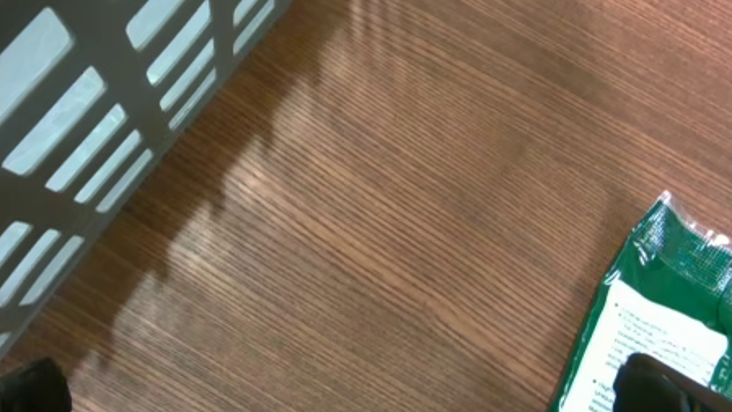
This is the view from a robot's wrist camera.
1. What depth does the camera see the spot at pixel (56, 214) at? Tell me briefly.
Looks like 14.4 centimetres.
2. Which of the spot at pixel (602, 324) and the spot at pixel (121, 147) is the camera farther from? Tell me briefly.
The spot at pixel (602, 324), by depth.
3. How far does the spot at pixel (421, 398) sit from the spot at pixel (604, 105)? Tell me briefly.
About 16.4 centimetres.
